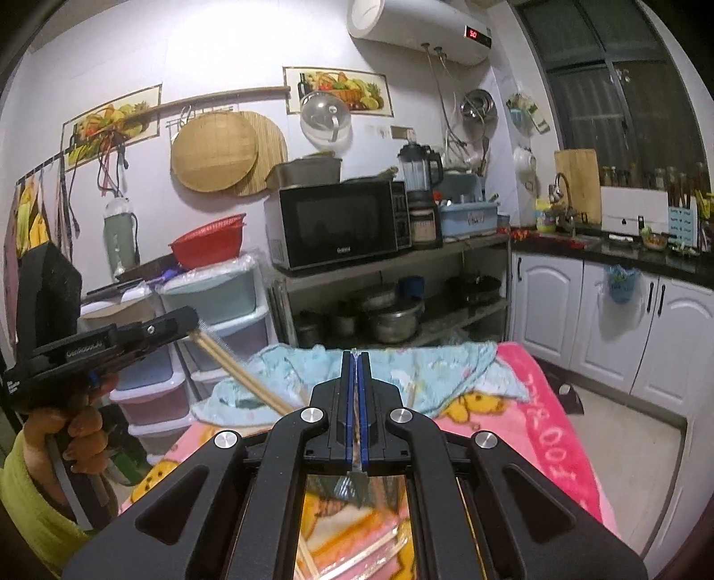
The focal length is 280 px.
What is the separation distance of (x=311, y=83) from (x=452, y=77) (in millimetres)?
1007

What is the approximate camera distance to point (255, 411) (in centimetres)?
55.0

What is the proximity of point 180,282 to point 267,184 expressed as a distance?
534mm

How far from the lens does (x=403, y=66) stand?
120.5 centimetres

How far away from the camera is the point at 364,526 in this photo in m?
0.28

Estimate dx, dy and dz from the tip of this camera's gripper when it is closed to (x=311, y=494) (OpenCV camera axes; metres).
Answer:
(-0.069, 0.278, 0.211)

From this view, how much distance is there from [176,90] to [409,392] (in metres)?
1.47

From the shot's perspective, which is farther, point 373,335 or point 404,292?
point 404,292

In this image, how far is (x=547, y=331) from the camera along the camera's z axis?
118.0cm

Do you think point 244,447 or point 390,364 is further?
point 390,364

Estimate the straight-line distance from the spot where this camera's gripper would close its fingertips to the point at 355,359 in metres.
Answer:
0.01

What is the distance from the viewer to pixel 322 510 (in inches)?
12.18

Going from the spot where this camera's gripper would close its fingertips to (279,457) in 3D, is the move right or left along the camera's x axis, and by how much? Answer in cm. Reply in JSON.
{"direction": "left", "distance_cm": 2.0}

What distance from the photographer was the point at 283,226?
0.80 metres

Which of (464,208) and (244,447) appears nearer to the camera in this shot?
(244,447)

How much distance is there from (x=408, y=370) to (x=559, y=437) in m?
0.38

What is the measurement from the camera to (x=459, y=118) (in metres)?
1.42

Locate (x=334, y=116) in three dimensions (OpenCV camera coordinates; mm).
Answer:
(-89, -784, 1035)

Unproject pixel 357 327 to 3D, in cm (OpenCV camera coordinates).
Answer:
(1.4, 14.8, 118.5)

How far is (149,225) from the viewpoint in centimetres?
88.3

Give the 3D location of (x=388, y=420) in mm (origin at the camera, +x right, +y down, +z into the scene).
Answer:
(10, 38, 76)

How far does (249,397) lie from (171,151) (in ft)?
3.40

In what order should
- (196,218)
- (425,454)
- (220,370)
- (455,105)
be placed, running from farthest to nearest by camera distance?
(455,105) > (196,218) > (220,370) > (425,454)

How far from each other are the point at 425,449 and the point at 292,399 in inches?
21.88

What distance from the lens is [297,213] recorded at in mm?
807

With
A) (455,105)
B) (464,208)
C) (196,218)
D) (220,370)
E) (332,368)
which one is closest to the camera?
(332,368)

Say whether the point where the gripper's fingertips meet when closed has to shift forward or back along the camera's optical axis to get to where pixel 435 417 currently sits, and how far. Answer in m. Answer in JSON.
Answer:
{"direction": "forward", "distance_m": 0.345}
